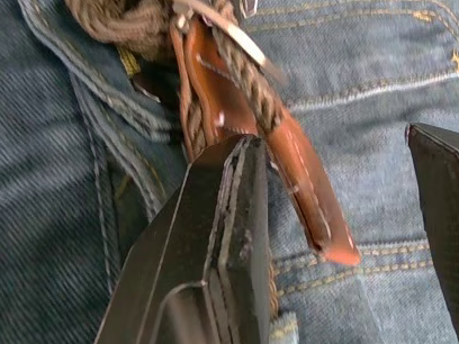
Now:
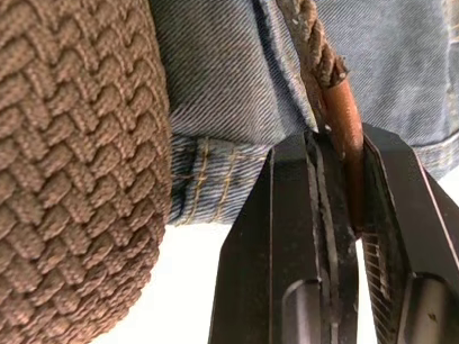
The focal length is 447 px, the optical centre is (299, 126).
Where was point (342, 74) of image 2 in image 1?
moved
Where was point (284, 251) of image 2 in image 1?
on the gripper
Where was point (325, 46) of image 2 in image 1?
moved
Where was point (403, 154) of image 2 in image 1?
on the gripper
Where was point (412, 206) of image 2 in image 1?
on the gripper
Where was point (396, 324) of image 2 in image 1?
on the gripper
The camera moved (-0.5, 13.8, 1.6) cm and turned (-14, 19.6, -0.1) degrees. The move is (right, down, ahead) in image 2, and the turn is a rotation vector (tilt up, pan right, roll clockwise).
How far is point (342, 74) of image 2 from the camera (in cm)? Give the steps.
Match in image 1: it moved, so can't triangulate
Depth ≈ 8.3 cm
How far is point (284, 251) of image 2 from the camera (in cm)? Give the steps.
Match in image 1: it moves with the camera, so can't triangulate
Depth ≈ 6.1 cm
